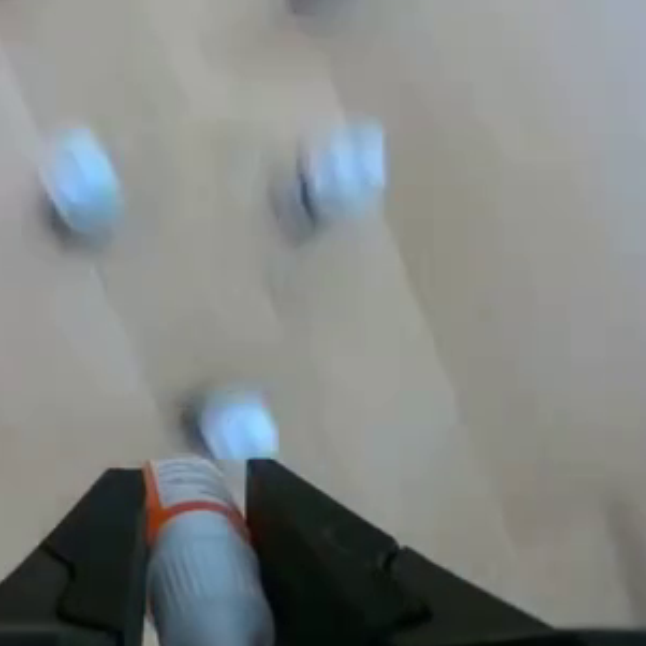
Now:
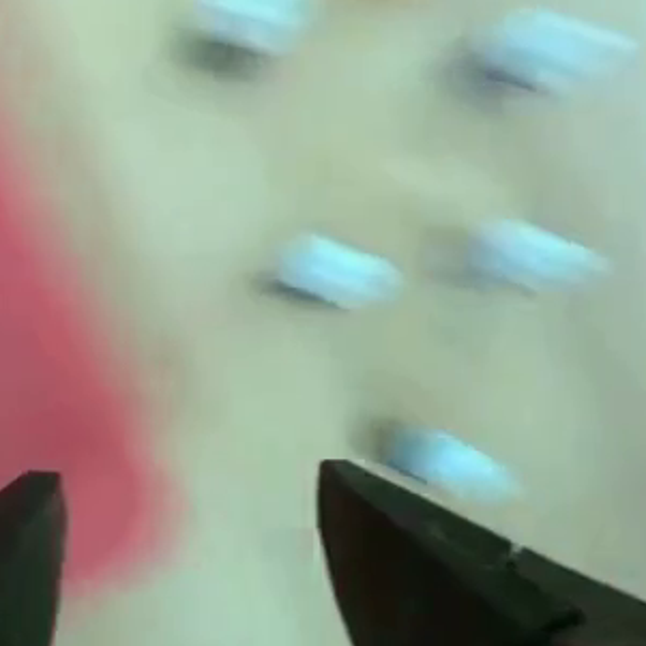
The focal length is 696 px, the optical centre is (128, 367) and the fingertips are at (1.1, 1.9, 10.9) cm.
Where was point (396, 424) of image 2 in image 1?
[203, 400]
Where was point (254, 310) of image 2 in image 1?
[27, 253]
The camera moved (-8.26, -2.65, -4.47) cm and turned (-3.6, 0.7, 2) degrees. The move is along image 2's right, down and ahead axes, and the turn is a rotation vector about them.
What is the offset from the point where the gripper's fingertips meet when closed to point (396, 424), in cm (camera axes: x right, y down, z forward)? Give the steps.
In image 1: (203, 400)
Lens distortion: small
With the camera's turn undone = (203, 400) rotated by (3.6, -0.7, -2) degrees = (195, 354)
Disparity in x = 195 - 396 = -201 px
Pixels from centre = 195 - 128 = 67 px
Depth = (focal length * move right - pixels from centre * move ahead) / disparity = (696 * (-8.26) - 67 * (-4.47)) / (-201) = (-5748.96 - (-299.49)) / (-201) = -5449.47 / (-201) = 27.1 cm
Right of the camera = (x - centre x) * depth / focal length = (396 - 128) * 27.1 / 696 = 10.4 cm
Down from the camera = (y - centre y) * depth / focal length = (424 - 367) * 27.1 / 696 = 2.2 cm
From the fingertips = (right, down, depth) - fingertips = (10.4, 2.2, 27.1) - (1.1, 1.9, 10.9) = (9.3, 0.3, 16.2) cm
If I closed now, would that point be between the fingertips? no
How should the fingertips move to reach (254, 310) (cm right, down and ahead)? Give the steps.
In image 1: (27, 253)
Lens distortion: small
With the camera's turn undone = (27, 253) rotated by (3.6, -0.7, -2) degrees = (12, 211)
Disparity in x = 12 - 254 = -242 px
Pixels from centre = 12 - 128 = -116 px
Depth = (focal length * move right - pixels from centre * move ahead) / disparity = (696 * (-8.26) - (-116) * (-4.47)) / (-242) = (-5748.96 - 518.52) / (-242) = -6267.48 / (-242) = 25.9 cm
Right of the camera = (x - centre x) * depth / focal length = (254 - 128) * 25.9 / 696 = 4.7 cm
Down from the camera = (y - centre y) * depth / focal length = (310 - 367) * 25.9 / 696 = -2.1 cm
From the fingertips = (right, down, depth) - fingertips = (4.7, -2.1, 25.9) - (1.1, 1.9, 10.9) = (3.6, -4.0, 15.0) cm
If I closed now, would that point be between the fingertips? no
